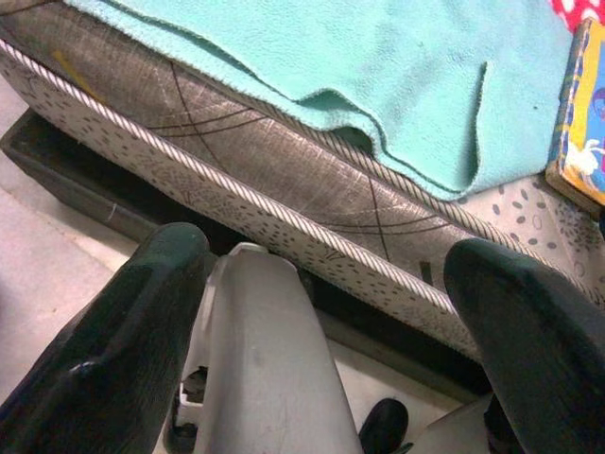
Between point 61,199 and point 391,275, the one closer to the camera is point 391,275.
Comparing point 458,90 and point 94,245, the smaller distance from the camera belongs to point 458,90.
Between point 533,367 and point 455,40, the one lying at greater depth is point 455,40.
Point 492,180 appears at a camera distance of 10.3 inches.
The 3D distance between point 94,245 and point 61,199 comes to 5.2 inches.
The real-world distance between point 533,367 and point 391,275 is approximately 8.7 inches.
